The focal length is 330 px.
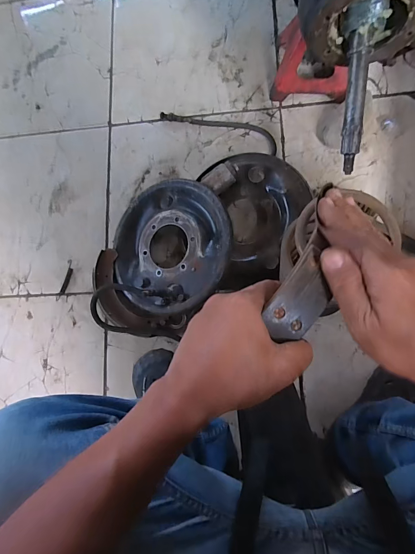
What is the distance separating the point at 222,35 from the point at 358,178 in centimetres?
46.9

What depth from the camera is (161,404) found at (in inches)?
8.91

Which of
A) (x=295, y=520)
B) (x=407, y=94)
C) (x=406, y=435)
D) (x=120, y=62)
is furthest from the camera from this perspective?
(x=120, y=62)

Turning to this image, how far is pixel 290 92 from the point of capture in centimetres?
71.6

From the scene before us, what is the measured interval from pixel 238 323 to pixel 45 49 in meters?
0.940

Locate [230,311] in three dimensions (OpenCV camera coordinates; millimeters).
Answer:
(17, 26, 243)

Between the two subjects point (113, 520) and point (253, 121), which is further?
point (253, 121)

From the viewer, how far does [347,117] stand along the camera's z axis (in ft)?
1.547

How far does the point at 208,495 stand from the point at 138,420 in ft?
0.584

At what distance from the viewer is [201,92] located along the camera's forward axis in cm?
76.0

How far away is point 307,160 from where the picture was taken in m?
0.712

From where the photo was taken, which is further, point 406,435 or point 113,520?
point 406,435

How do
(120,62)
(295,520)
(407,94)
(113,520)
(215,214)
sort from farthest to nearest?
1. (120,62)
2. (407,94)
3. (215,214)
4. (295,520)
5. (113,520)

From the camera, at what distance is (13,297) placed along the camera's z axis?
2.463 ft

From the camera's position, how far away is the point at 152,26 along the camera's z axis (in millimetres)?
790

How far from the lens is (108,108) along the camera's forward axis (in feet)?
2.575

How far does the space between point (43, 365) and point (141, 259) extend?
1.047ft

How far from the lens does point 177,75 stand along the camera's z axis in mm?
770

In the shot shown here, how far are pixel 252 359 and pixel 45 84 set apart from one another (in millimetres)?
902

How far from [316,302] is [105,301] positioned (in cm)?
53.3

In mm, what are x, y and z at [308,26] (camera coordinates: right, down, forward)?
(130, -322, 421)

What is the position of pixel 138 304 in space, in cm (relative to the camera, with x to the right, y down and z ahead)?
(-14.2, 5.6, 67.4)
